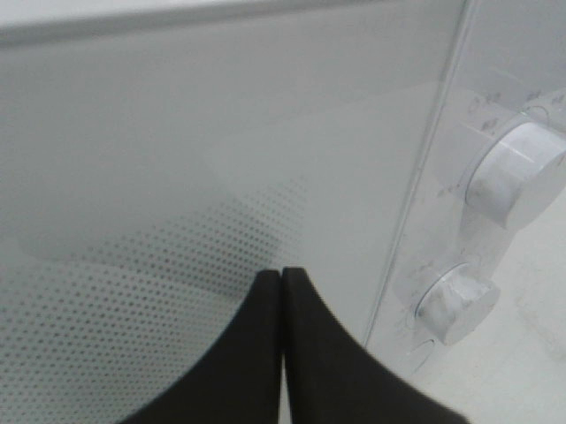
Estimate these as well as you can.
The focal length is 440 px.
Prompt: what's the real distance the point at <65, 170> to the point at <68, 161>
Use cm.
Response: around 0.2 centimetres

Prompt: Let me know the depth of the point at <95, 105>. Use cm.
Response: around 8.2 centimetres

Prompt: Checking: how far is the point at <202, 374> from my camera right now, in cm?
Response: around 7.2 centimetres

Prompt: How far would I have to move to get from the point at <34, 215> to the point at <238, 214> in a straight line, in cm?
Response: around 4.8 centimetres

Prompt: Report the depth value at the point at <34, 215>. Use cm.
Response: around 8.5 centimetres

